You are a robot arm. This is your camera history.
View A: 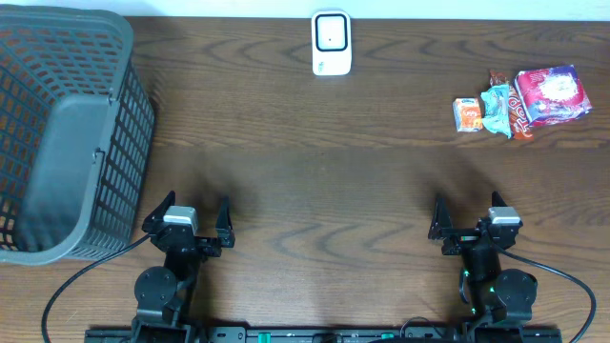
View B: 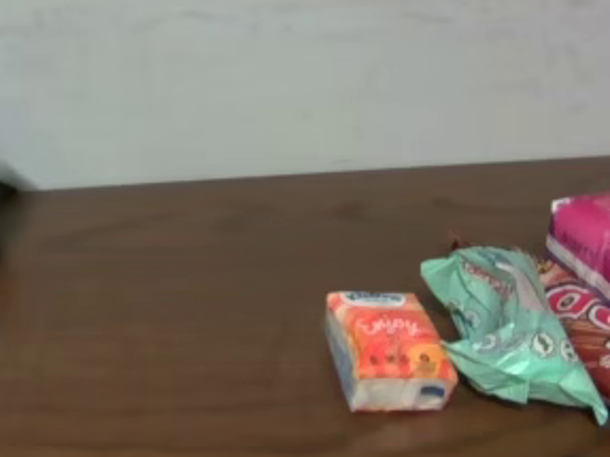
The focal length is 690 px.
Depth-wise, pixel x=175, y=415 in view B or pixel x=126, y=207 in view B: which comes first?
pixel x=175, y=415 in view B
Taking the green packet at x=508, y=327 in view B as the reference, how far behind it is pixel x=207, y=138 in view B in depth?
roughly 9.2 in
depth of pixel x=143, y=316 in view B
roughly 16.9 in
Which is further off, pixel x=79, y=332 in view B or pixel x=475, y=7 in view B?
pixel x=475, y=7 in view B
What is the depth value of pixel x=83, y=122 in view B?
roughly 22.8 in
